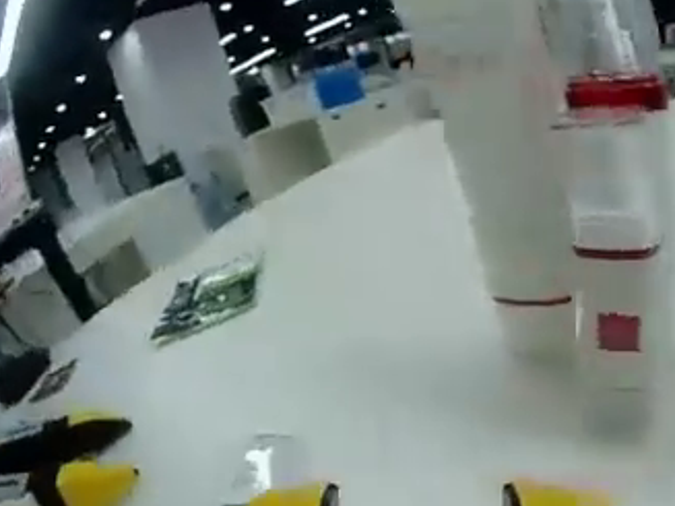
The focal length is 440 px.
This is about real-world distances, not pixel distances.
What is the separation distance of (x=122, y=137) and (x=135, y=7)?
1740 mm

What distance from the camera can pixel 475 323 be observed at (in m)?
0.26

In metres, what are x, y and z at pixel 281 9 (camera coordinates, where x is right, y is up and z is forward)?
(-0.855, 3.198, 5.105)

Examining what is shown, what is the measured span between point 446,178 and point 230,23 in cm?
570.4

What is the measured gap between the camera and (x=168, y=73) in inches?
169.21

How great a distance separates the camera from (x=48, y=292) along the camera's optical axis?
1.64 metres

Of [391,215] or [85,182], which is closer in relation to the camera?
[391,215]

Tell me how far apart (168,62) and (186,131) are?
32.70 inches

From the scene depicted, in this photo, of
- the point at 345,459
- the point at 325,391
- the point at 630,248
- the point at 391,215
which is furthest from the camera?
the point at 391,215

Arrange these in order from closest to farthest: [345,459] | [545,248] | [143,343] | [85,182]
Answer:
[545,248] → [345,459] → [143,343] → [85,182]

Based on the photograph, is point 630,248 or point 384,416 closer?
point 630,248

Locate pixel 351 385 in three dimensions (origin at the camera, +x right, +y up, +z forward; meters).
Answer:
(0.007, -0.076, 0.244)

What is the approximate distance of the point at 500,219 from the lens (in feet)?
0.54

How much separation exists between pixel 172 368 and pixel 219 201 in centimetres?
455.2

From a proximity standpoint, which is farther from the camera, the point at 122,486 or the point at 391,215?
the point at 391,215

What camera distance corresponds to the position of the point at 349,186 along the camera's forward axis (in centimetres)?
69.7

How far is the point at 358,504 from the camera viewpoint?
0.17 meters

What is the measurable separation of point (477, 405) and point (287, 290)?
0.773 ft

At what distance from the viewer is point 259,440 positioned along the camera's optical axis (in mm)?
225

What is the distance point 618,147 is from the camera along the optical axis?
112mm

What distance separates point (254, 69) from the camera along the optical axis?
533.8cm

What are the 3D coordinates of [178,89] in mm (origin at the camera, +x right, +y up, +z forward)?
(-1808, 1810, 4402)

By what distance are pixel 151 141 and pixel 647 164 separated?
520.3 centimetres
